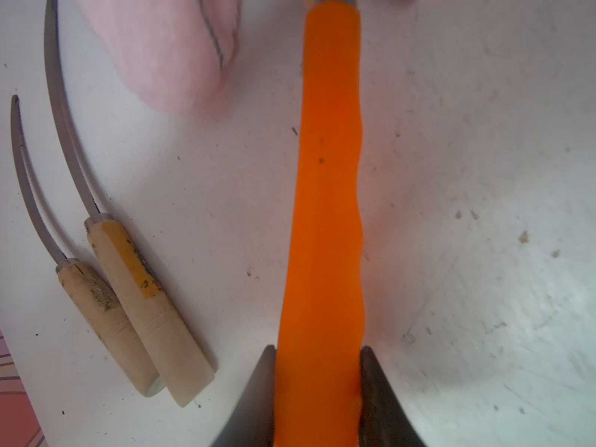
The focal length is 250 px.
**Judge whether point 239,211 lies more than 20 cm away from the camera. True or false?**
false

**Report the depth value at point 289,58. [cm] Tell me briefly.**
Maybe 10.7 cm.

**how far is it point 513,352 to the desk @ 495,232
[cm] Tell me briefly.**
roughly 4.1 cm

